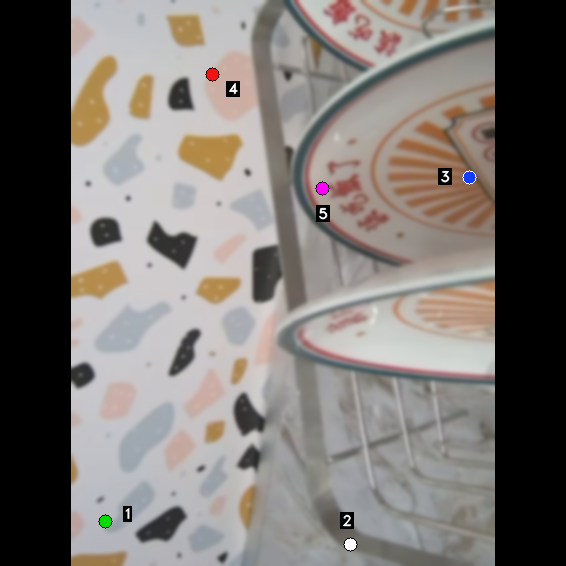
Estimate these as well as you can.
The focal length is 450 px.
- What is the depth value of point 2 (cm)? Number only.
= 23.8
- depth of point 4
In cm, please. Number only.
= 37.1
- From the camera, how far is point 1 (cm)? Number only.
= 43.2
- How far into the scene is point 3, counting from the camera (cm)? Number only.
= 16.9
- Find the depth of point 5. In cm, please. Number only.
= 18.1
